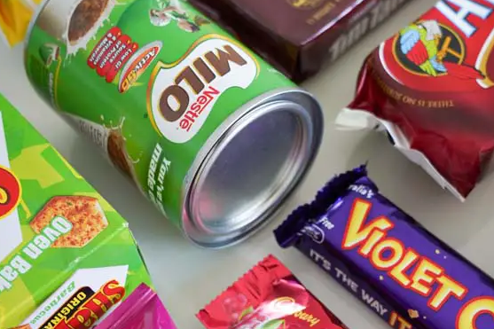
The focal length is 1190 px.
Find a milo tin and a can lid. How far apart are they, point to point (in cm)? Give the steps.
Milo tin: at (172, 99), depth ≈ 42.6 cm
Can lid: at (253, 167), depth ≈ 45.9 cm
Gap across the image ≈ 3.5 cm
Depth gap = 45.9 − 42.6 = 3.3 cm
Straight-line distance = √(gap across the image² + depth gap²) = √(3.5² + 3.3²) = 4.8 cm
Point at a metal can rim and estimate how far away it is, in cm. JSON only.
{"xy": [230, 132], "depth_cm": 42.4}
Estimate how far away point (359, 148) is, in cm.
50.4
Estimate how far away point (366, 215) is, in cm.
46.4
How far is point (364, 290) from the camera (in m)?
0.462
